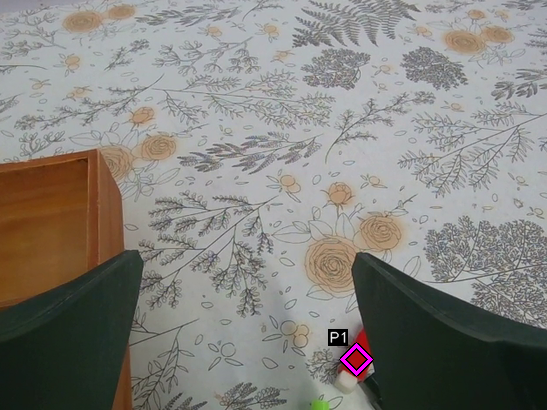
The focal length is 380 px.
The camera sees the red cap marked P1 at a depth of 195 mm.
